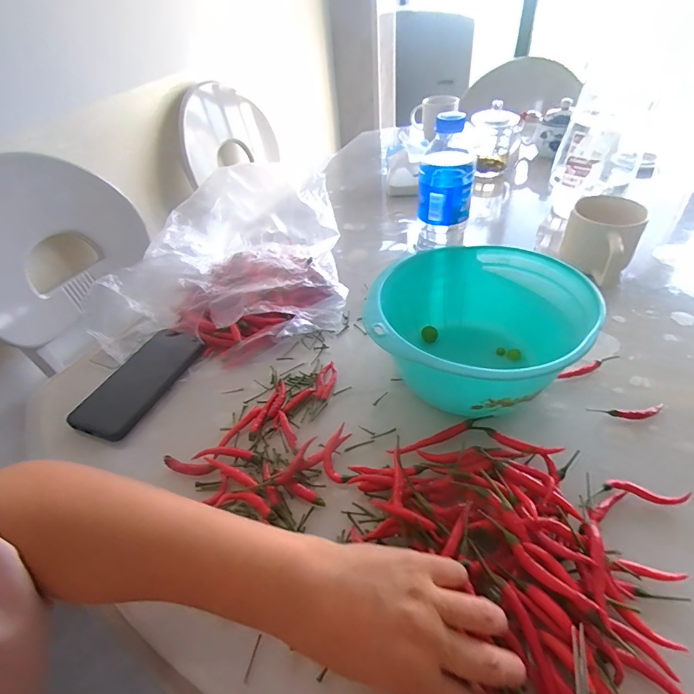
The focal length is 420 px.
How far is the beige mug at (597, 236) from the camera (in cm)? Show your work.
Opposite edges: (638, 202), (600, 288)
Physical size across the view ≈ 12.6 cm
Size in the image = √((638 − 600)² + (288 − 202)²) = 94 px
Distance = focal length × physical size / size in the image = 420 × 12.6 / 94 = 56.3 cm
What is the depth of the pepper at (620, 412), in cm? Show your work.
Opposite edges: (587, 410), (663, 405)
Physical size across the view ≈ 7.6 cm
Size in the image = √((663 − 587)² + (410 − 405)²) = 76 px
Distance = focal length × physical size / size in the image = 420 × 7.6 / 76 = 42.0 cm
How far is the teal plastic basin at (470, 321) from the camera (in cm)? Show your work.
Opposite edges: (363, 321), (605, 321)
Physical size across the view ≈ 26.1 cm
Size in the image = 605 − 363 = 242 px
Distance = focal length × physical size / size in the image = 420 × 26.1 / 242 = 45.3 cm
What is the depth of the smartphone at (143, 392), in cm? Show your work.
Opposite edges: (86, 434), (192, 336)
Physical size across the view ≈ 17.1 cm
Size in the image = √((192 − 86)² + (434 − 336)²) = 144 px
Distance = focal length × physical size / size in the image = 420 × 17.1 / 144 = 49.9 cm
